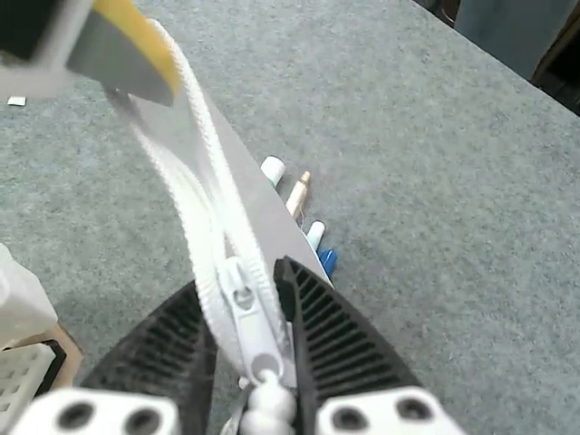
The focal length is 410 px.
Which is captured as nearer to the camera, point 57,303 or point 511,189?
point 57,303

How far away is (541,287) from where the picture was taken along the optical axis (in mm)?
347

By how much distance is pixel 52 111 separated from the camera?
15.08 inches

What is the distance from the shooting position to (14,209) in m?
0.336

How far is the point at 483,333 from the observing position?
326mm

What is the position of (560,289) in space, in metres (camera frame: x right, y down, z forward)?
(0.233, 0.065, 0.349)

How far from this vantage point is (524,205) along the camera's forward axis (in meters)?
0.385

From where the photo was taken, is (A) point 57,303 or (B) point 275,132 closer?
(A) point 57,303

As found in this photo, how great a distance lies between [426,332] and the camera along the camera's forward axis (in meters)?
0.321

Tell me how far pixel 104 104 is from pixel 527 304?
1.358 ft

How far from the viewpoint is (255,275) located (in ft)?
0.365

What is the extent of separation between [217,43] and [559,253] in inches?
15.35

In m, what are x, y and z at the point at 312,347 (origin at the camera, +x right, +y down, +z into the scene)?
(0.006, 0.031, 0.094)

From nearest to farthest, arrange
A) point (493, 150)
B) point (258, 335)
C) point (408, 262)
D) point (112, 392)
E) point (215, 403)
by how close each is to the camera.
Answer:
point (112, 392) < point (258, 335) < point (215, 403) < point (408, 262) < point (493, 150)

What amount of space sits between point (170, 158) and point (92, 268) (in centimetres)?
23.7

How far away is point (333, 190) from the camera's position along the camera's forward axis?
0.372 metres

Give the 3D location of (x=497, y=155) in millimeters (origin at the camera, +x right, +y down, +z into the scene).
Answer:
(210, -57, 409)

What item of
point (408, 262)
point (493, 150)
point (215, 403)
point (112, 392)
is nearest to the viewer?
point (112, 392)

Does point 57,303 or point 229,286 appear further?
point 57,303

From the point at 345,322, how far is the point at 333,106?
0.346 m

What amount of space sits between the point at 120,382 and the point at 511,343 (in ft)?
1.077

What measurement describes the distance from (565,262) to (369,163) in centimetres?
19.0

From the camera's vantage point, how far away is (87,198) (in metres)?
0.346
